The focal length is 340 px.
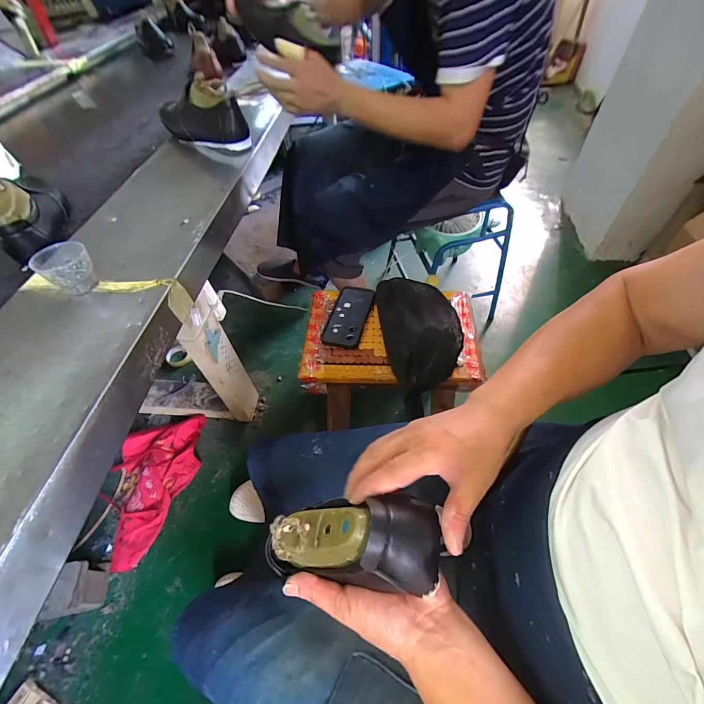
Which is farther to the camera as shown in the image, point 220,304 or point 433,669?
point 220,304

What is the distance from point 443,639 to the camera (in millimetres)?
266

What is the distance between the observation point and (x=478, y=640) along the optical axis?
27.0 centimetres

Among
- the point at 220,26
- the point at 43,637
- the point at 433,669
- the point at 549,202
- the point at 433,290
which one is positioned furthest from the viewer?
the point at 549,202

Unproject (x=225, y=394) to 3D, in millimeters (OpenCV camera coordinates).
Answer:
(-342, 116, 931)

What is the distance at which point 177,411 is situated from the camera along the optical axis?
1074 millimetres

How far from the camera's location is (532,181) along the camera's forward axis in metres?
2.10

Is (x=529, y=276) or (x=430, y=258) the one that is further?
(x=529, y=276)

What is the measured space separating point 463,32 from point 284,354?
3.323ft

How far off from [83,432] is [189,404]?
761mm

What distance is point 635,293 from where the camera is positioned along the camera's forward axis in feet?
1.10

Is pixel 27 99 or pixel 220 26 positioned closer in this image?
pixel 27 99

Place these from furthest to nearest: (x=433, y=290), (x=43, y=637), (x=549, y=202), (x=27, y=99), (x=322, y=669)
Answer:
1. (x=549, y=202)
2. (x=27, y=99)
3. (x=43, y=637)
4. (x=433, y=290)
5. (x=322, y=669)

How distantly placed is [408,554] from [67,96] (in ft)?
5.92

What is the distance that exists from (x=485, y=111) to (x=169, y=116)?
0.69 m

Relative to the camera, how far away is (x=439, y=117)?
0.71m

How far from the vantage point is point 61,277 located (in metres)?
0.45

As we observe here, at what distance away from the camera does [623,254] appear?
149.2cm

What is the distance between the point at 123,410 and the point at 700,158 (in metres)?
1.71

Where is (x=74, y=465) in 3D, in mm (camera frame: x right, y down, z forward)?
(-270, 111, 334)

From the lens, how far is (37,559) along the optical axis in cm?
29.9

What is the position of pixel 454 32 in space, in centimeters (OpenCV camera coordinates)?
(17.8, -55.1, 59.3)

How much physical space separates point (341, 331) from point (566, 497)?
499 millimetres
